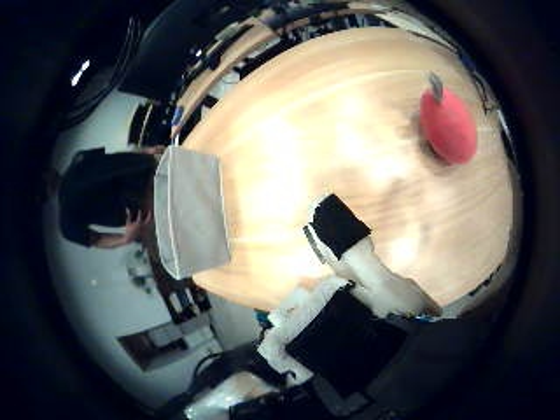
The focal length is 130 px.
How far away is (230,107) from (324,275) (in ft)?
1.852

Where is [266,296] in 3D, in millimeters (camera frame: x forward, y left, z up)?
(303, 31, -237)

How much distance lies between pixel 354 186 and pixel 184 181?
368 mm

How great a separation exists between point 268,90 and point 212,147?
272mm

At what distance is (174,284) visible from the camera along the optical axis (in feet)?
5.132

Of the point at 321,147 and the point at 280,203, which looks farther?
the point at 280,203

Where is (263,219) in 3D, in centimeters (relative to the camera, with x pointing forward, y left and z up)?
(30.1, 3.5, -3.0)

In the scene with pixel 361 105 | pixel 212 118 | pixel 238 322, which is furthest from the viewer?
pixel 238 322

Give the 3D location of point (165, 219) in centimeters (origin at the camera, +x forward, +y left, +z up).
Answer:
(38.2, 41.2, -4.8)

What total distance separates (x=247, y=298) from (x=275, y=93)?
585 millimetres

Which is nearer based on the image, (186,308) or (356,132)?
(356,132)

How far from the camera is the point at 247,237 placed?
0.329 meters

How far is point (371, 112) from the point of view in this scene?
0.560 ft

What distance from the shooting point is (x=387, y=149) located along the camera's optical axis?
0.165 meters

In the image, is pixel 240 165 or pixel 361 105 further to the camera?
pixel 240 165

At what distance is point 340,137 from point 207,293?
2.904 m

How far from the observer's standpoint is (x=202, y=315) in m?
1.891

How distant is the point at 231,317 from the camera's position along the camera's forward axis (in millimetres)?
1639

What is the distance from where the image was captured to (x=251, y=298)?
33.4 cm

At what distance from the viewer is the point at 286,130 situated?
0.265 metres

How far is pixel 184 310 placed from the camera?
62.87 inches

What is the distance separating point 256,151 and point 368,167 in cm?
24.9

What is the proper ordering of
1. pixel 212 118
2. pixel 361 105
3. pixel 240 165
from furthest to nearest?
1. pixel 212 118
2. pixel 240 165
3. pixel 361 105
